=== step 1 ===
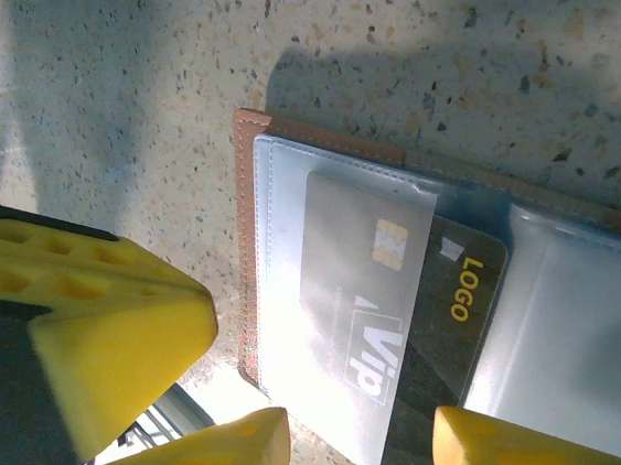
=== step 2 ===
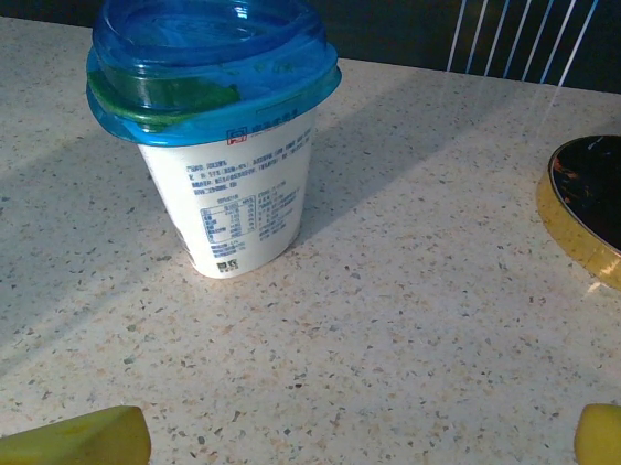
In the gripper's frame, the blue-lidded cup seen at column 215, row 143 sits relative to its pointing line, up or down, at 45 mm up.
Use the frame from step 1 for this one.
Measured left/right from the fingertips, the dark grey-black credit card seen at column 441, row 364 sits 19 mm right.
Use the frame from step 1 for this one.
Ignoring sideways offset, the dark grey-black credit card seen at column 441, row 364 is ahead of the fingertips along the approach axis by 14 mm.
